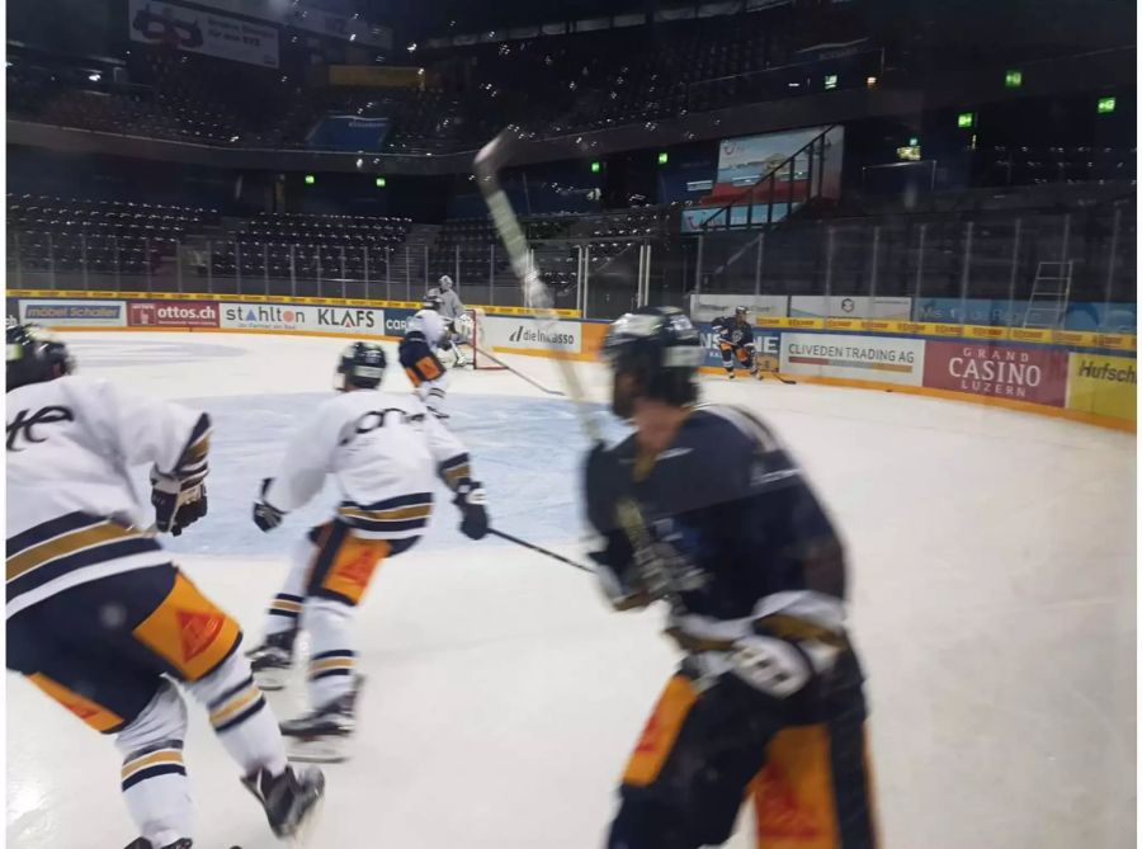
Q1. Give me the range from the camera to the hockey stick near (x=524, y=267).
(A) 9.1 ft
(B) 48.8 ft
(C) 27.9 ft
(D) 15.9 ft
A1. (A) 9.1 ft

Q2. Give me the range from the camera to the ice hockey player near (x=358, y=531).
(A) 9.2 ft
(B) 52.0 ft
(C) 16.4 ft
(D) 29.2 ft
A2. (A) 9.2 ft

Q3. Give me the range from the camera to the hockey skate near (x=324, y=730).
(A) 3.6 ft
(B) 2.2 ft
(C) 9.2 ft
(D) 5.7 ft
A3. (C) 9.2 ft

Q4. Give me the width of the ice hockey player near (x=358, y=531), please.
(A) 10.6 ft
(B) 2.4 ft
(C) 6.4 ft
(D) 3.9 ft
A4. (B) 2.4 ft

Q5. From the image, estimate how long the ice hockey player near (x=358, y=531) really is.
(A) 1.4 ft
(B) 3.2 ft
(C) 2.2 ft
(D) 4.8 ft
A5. (D) 4.8 ft

